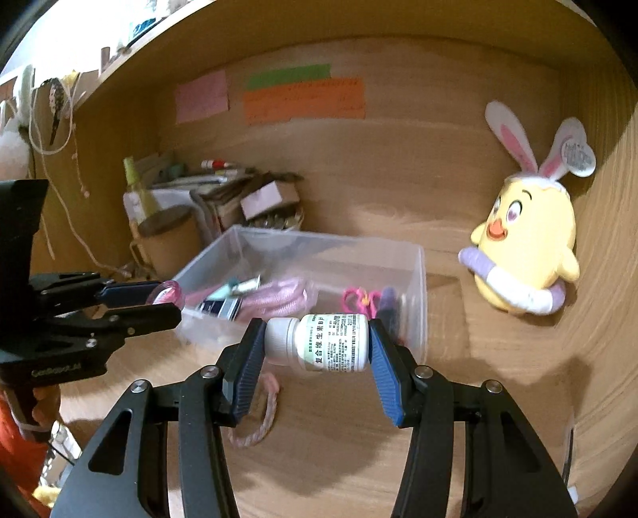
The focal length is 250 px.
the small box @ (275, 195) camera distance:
356 mm
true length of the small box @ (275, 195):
95 mm
